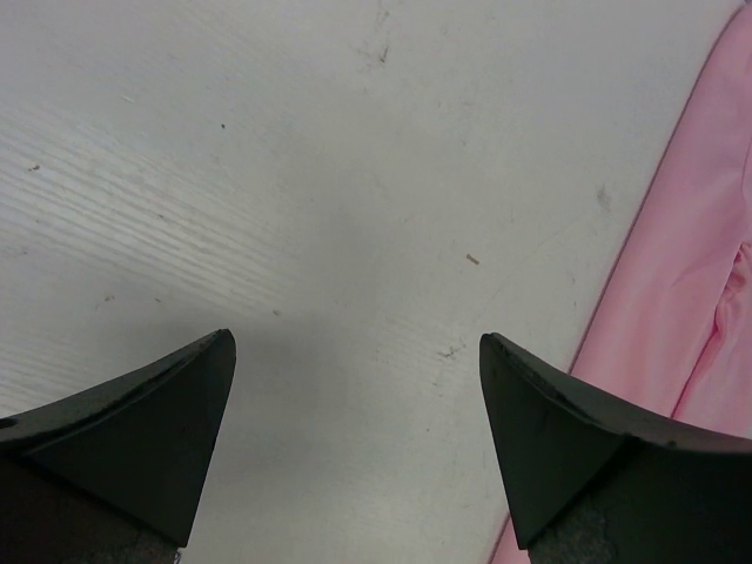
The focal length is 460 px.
What is the depth gap between the gripper fingertips and the pink cloth at (666, 346), along the approach direction only? Tell me briefly. Something like 4.7 inches.
Align with the pink cloth at (666, 346): left or right? Tell me briefly. Pretty sure it's right.
